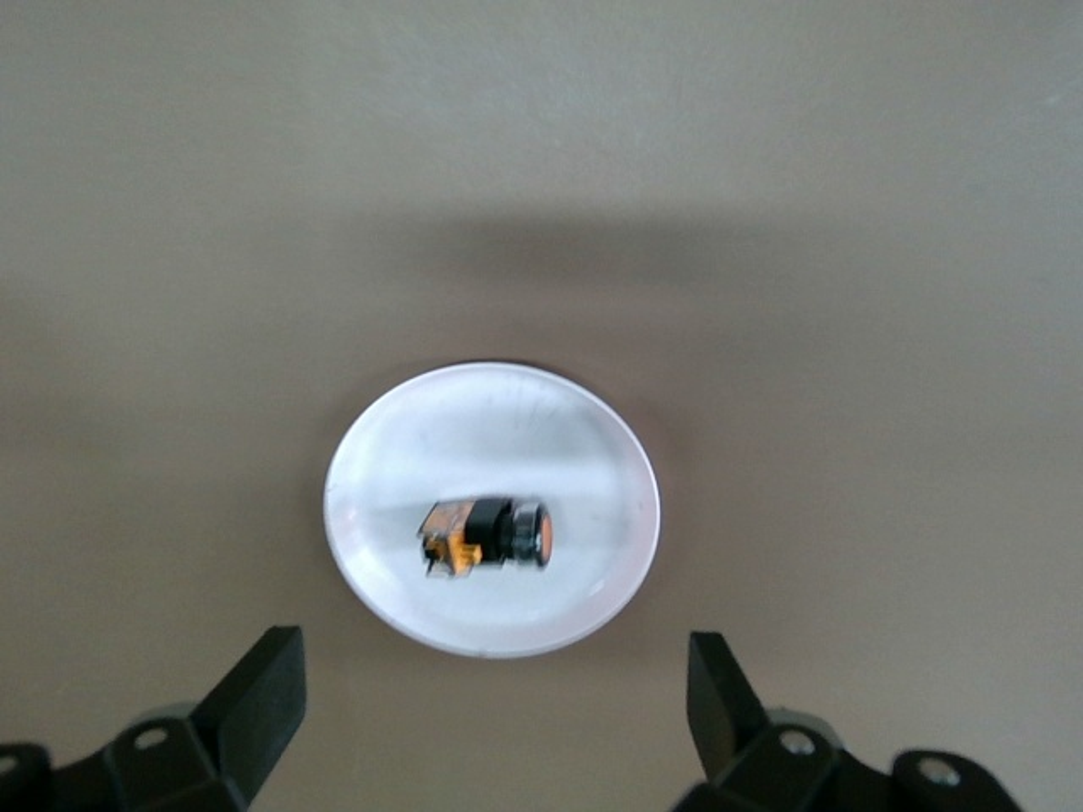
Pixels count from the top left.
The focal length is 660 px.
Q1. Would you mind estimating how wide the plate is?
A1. Approximately 7in

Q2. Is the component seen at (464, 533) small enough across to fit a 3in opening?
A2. Yes

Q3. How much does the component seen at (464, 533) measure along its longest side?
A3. Approximately 3in

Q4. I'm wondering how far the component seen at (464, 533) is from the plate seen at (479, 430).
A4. Approximately 2in

